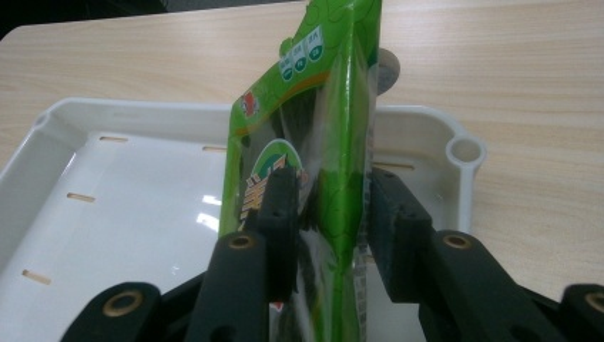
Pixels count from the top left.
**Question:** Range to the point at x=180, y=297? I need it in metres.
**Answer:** The camera is 0.063 m from the point at x=180, y=297.

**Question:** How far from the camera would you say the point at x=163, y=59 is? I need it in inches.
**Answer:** Its depth is about 12.0 in.

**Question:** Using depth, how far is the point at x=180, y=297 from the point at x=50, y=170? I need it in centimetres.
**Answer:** Approximately 26.9 cm.

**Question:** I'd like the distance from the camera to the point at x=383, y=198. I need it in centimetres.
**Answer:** About 8.1 cm.

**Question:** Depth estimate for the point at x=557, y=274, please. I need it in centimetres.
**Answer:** Its depth is about 13.8 cm.

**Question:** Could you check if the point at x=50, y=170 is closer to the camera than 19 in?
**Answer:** Yes.

